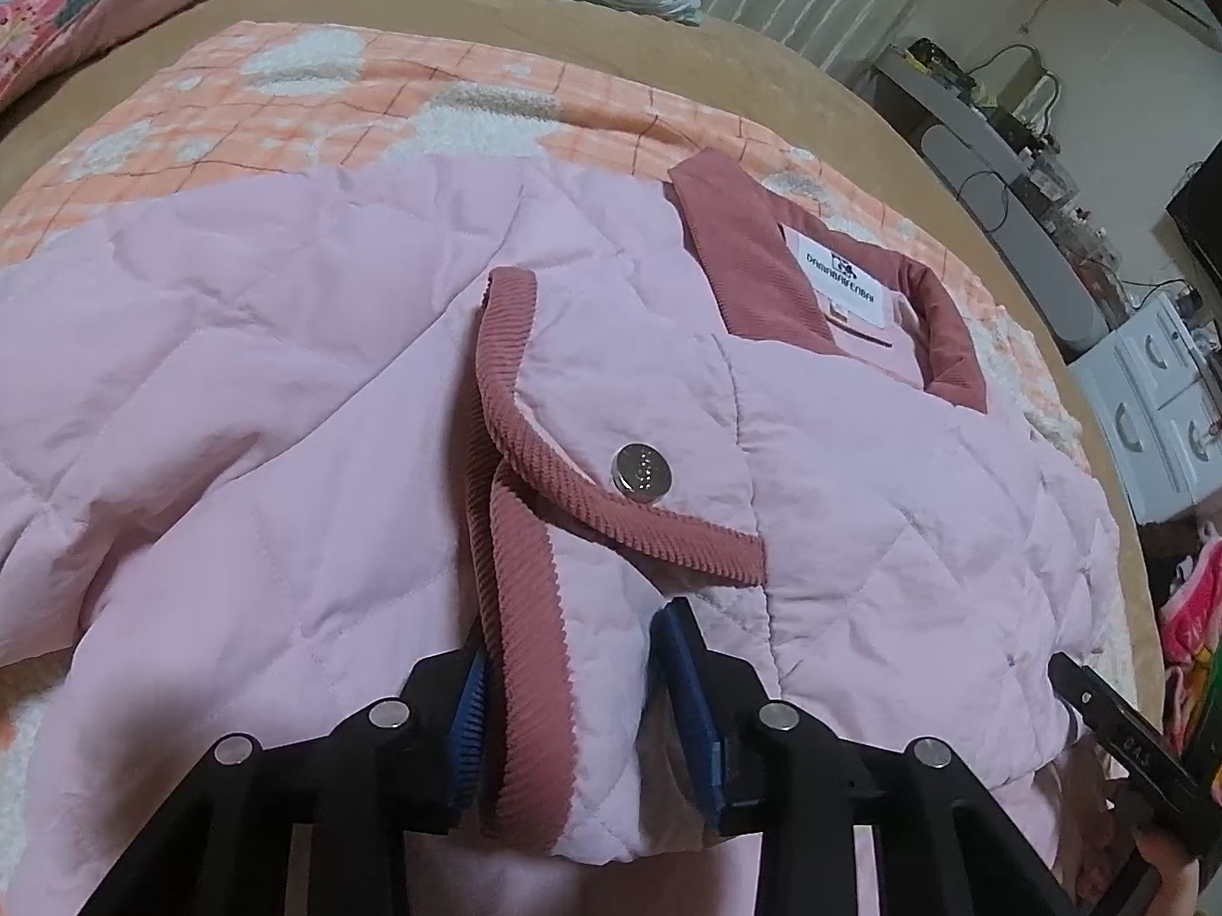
Q1. Which is the more distant of the orange-and-white blanket seen at <424, 106> and the pink quilted jacket seen at <236, 458>?
A1. orange-and-white blanket

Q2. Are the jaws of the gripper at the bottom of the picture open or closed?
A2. The gripper is open, with its jaws apart on either side of some fabric.

Q3. width of the silver snap seen at <642, 473>? [millimeters] A rough figure will do. Digits only.
A3. 14

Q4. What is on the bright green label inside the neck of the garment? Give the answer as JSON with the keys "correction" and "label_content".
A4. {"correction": "the label is white, not green", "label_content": "a small dark logo with dark lettering below it"}

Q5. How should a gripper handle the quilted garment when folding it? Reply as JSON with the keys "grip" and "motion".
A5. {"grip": "pinch a fold of the fabric gently but firmly", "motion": "lift and fold slowly so the fabric does not bunch up or slip"}

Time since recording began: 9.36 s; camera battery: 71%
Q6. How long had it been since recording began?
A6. It had been 9.36 s since recording began.

